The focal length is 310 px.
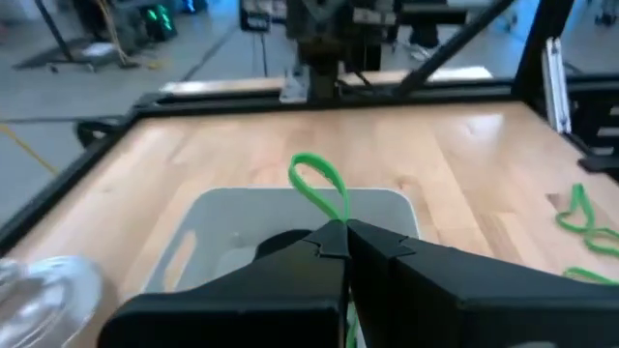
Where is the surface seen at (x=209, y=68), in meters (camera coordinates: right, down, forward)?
(-0.977, -1.040, 2.970)

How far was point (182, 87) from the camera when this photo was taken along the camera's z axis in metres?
0.691

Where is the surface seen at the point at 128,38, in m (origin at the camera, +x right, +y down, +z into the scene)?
(-2.068, -1.566, 3.487)

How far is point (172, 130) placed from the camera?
1.862 ft

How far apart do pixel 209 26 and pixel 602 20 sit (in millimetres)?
4585

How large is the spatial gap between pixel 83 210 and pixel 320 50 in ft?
1.394

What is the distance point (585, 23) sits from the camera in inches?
123.45

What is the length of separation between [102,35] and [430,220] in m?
4.273

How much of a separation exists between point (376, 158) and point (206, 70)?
9.424 ft

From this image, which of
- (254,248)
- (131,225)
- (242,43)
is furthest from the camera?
(242,43)

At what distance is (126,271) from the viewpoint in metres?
0.328

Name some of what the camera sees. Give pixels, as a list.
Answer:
- small light green rubber band (317, 186)

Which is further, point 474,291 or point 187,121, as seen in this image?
point 187,121

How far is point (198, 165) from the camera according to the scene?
1.550ft

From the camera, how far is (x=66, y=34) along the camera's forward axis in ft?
11.164

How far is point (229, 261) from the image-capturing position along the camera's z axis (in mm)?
322

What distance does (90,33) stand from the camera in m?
3.414

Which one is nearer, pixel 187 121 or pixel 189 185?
pixel 189 185
